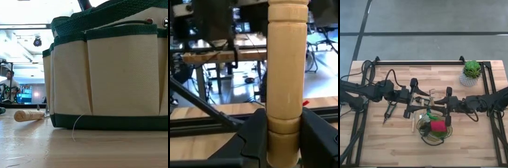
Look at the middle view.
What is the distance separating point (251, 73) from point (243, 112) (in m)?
2.485

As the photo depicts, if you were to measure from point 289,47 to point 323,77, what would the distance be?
3.366m

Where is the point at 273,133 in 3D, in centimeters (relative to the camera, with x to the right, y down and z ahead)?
(0.9, 2.2, 9.2)

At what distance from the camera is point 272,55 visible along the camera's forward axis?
0.086 meters

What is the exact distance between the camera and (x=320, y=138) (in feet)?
0.224

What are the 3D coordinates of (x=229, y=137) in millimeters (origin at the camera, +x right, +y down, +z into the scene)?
(-70, 155, 600)

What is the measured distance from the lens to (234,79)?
3052 mm

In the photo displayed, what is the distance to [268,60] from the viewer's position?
0.292 ft

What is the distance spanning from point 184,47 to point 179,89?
48.79 inches

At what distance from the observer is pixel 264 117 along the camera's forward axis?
93mm

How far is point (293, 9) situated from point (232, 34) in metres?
0.090

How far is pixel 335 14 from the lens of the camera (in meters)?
0.145

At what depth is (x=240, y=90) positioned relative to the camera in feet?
8.760

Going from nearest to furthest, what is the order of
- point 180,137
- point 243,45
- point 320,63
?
point 180,137 < point 243,45 < point 320,63

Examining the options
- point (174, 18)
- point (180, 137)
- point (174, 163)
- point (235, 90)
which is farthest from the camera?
point (235, 90)

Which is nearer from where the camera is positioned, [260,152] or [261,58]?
[260,152]

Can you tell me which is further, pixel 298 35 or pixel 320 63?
pixel 320 63

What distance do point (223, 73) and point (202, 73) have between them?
1449 millimetres

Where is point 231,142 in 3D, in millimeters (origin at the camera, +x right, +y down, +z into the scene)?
(-8, 20, 70)

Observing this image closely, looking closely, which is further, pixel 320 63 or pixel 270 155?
pixel 320 63

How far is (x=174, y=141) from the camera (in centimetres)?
59.4

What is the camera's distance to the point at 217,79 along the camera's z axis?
2.787 m

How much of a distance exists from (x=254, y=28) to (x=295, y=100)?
0.387 feet
